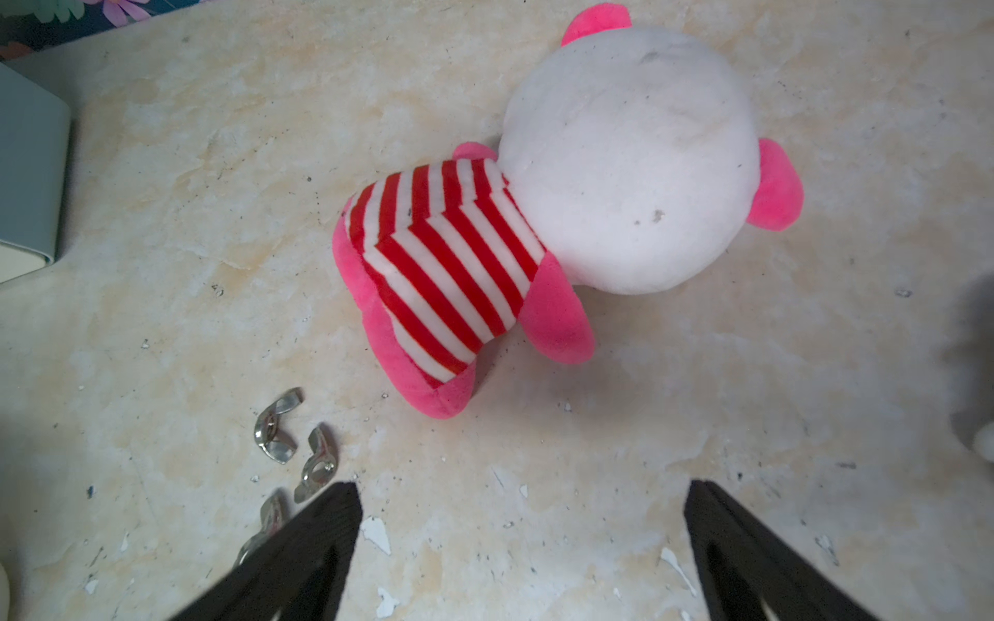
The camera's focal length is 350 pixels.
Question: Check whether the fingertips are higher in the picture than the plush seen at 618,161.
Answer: No.

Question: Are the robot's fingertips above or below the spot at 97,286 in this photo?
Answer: In the photo, the robot's fingertips are below the spot at 97,286.

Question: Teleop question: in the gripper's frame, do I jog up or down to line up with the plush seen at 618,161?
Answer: Go up.

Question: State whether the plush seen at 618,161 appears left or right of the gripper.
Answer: Confirmed: right.

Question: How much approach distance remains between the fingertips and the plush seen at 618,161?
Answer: Around 6.9 centimeters to go.

